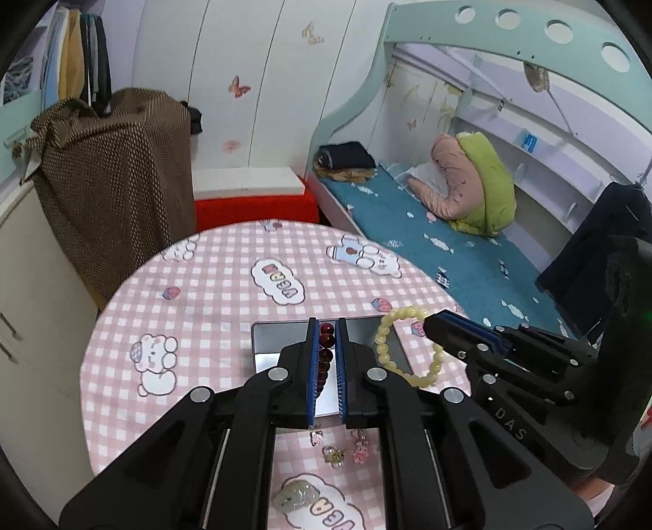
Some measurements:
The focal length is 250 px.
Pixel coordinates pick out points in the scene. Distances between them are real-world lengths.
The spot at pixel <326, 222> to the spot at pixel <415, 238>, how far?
That's roughly 0.522 m.
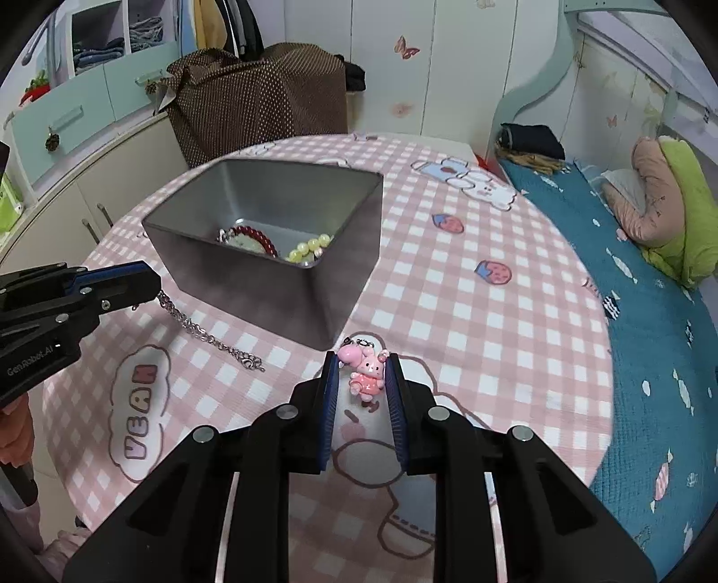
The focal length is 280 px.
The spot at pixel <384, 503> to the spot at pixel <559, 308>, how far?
That's roughly 0.183 m.
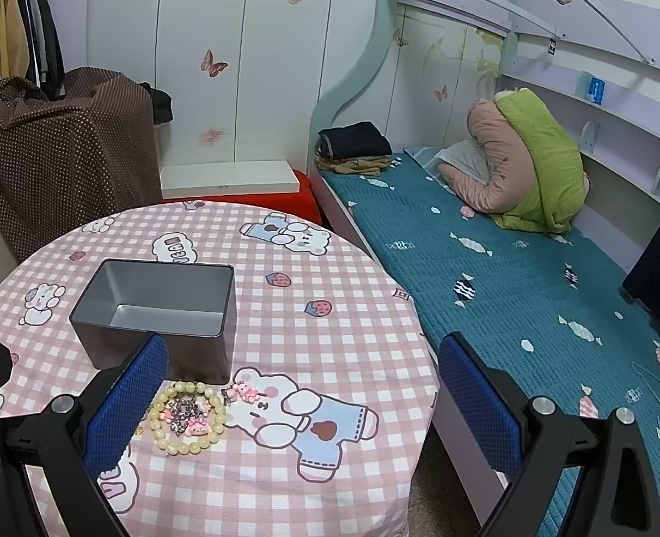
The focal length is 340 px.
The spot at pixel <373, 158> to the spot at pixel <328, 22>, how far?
That's roughly 0.702 m.
